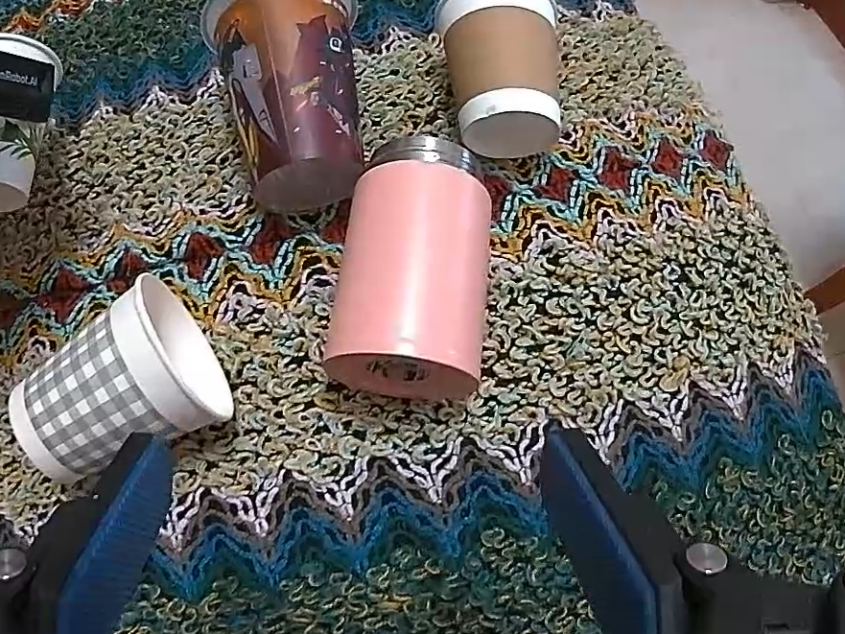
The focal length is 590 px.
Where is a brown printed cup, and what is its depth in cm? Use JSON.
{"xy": [293, 95], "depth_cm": 26.5}
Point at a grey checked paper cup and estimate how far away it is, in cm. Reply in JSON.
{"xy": [120, 383], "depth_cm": 21.4}
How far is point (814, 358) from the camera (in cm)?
26.0
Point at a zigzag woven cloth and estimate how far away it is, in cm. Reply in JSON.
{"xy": [638, 335], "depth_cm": 27.4}
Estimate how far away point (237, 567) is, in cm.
24.5
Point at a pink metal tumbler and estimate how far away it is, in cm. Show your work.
Location: (412, 268)
Opposite edges: (342, 261), (488, 273)
Size in pixels = sqrt((488 - 342)^2 + (273 - 261)^2) = 146 px
True size: about 6.0 cm
Depth = focal length * true size / size in pixels = 590 * 6.0 / 146 = 24.2 cm
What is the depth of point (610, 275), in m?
0.29
